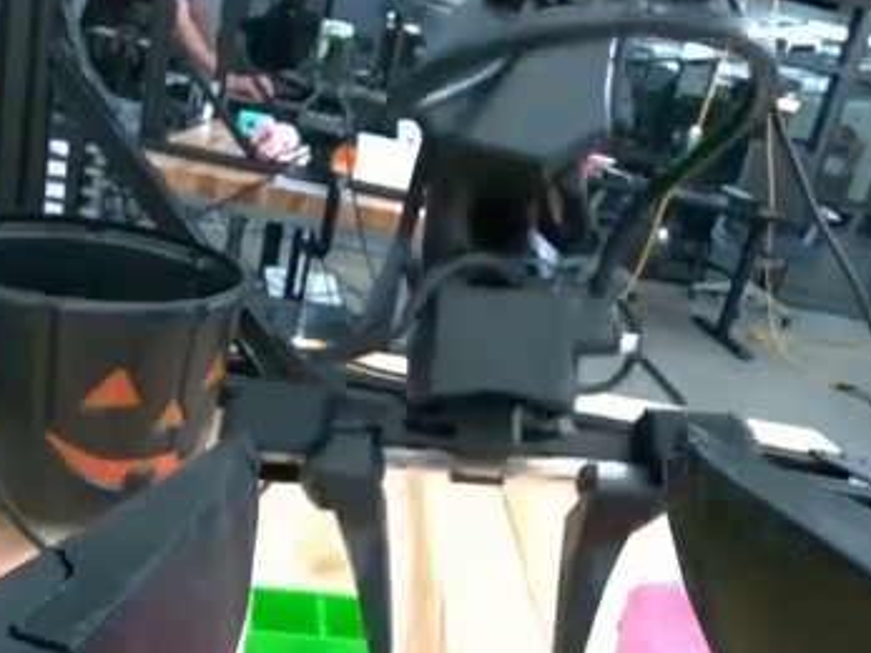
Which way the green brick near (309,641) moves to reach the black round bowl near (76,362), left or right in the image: left.
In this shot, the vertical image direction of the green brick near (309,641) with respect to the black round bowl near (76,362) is down.
